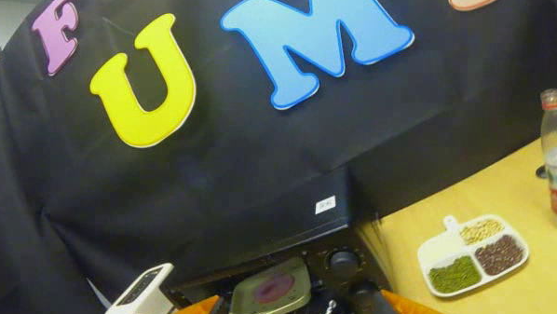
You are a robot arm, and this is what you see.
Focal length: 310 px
[INFO] which nearer the spot at pixel [212, 202] vs the spot at pixel [226, 233]: the spot at pixel [226, 233]
[INFO] the spot at pixel [430, 184] z-depth: 24.3 in
[INFO] straight-line distance the spot at pixel [430, 184] to the spot at pixel [226, 233]: 18.3 in
[INFO] farthest of the spot at pixel [364, 41] and the spot at pixel [523, 197]: the spot at pixel [364, 41]
[INFO] distance camera to the spot at pixel [44, 185]: 35.3 in
[INFO] the spot at pixel [232, 143] observed depth: 27.4 in
[INFO] distance between the spot at pixel [44, 185] and the spot at pixel [364, 41]: 47.7 in
